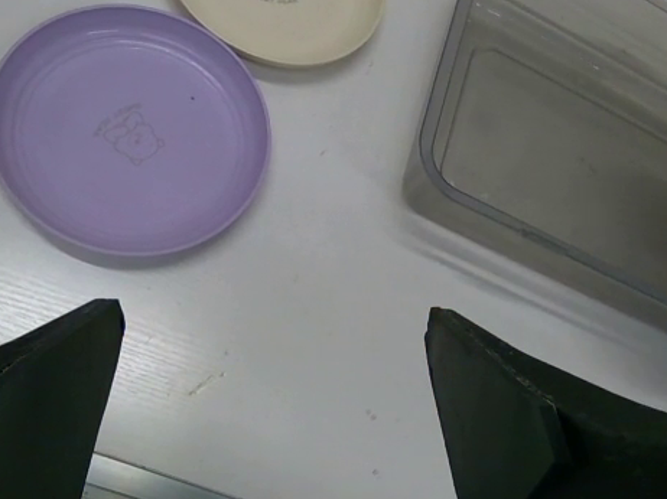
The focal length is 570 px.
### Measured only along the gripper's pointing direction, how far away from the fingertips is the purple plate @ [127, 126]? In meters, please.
0.261

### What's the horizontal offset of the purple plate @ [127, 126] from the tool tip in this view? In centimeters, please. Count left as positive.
12.0

